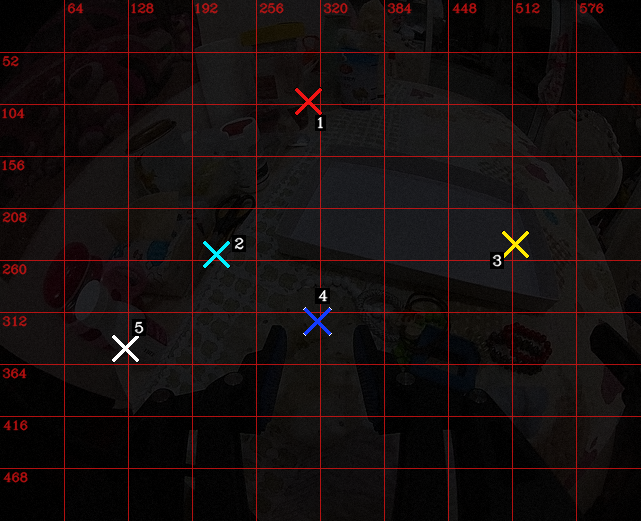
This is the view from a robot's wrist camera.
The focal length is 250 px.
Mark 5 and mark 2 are 16cm apart.
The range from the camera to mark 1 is 55cm.
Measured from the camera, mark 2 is 29cm away.
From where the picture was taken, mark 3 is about 26cm away.
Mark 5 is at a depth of 17cm.
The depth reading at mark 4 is 20cm.
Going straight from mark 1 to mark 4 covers 60cm.
